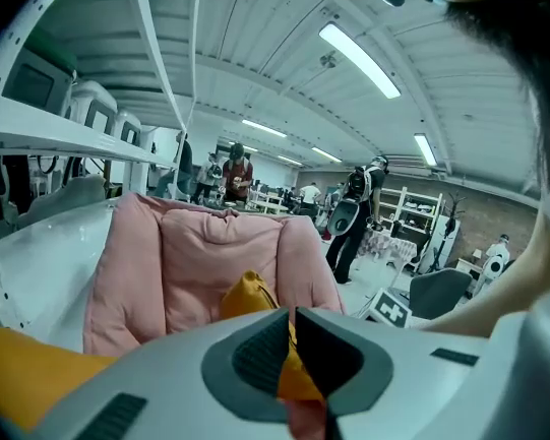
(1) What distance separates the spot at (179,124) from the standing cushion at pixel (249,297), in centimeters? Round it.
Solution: Between the spot at (179,124) and the standing cushion at pixel (249,297), the distance is 176 cm.
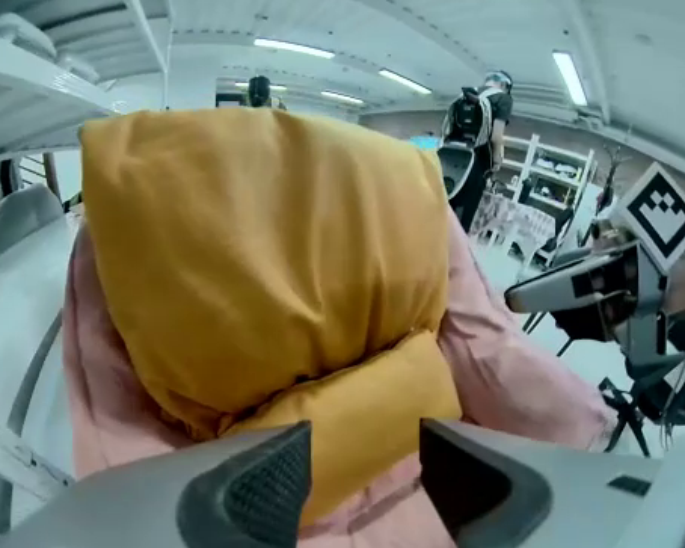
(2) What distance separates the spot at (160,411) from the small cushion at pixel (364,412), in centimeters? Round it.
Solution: Between the spot at (160,411) and the small cushion at pixel (364,412), the distance is 22 cm.
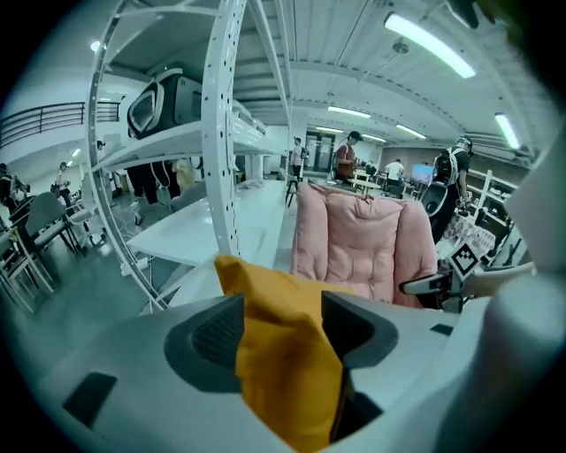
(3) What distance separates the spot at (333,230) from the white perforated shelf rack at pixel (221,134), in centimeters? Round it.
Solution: Between the spot at (333,230) and the white perforated shelf rack at pixel (221,134), the distance is 48 cm.
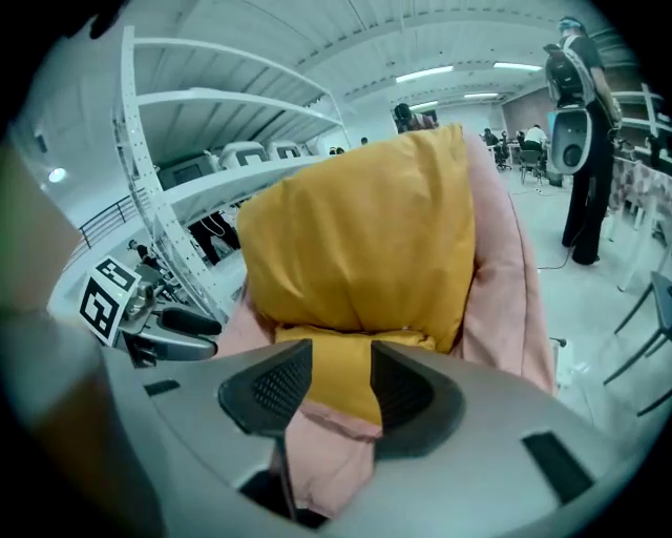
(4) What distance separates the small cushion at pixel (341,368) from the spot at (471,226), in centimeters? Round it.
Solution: Between the small cushion at pixel (341,368) and the spot at (471,226), the distance is 30 cm.
